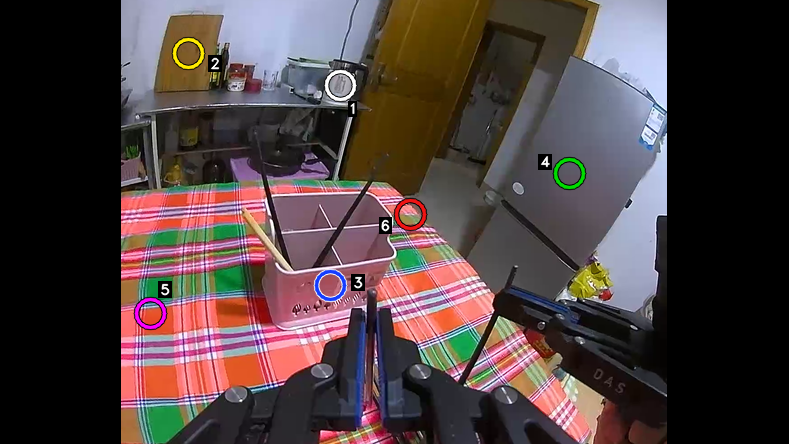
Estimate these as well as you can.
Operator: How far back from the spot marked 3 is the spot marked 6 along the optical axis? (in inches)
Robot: 13.1
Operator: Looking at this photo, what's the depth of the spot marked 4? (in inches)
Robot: 38.5
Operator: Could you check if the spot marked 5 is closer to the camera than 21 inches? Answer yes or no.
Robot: yes
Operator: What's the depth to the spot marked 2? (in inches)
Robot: 37.1
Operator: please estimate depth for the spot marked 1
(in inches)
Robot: 50.1
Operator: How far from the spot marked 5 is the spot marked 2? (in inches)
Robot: 56.7
